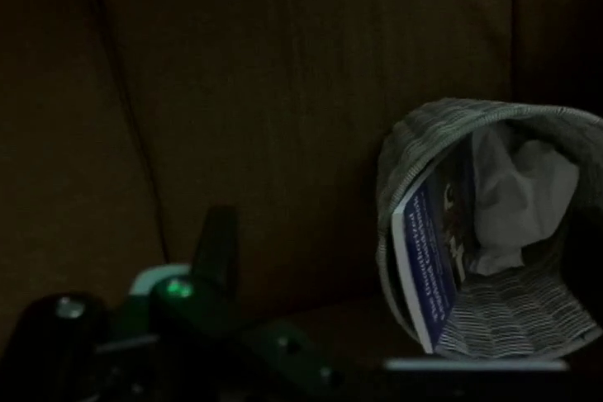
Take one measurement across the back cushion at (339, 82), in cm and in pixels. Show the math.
Actual span ≈ 51.2 cm
Edge pixels: (137, 121), (509, 51)
Span in the image = √((509 - 137)² + (121 - 51)²) = 379 px
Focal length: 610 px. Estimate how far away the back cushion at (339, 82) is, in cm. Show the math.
Distance from the camera = focal length × actual span / span in the image = 610 × 51.2 / 379 = 82.4 cm
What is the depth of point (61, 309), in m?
0.10
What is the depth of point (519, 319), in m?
0.67
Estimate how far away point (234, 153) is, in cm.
84.9
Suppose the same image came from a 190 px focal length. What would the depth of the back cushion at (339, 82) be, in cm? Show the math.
Distance from the camera = focal length × actual span / span in the image = 190 × 51.2 / 379 = 25.7 cm
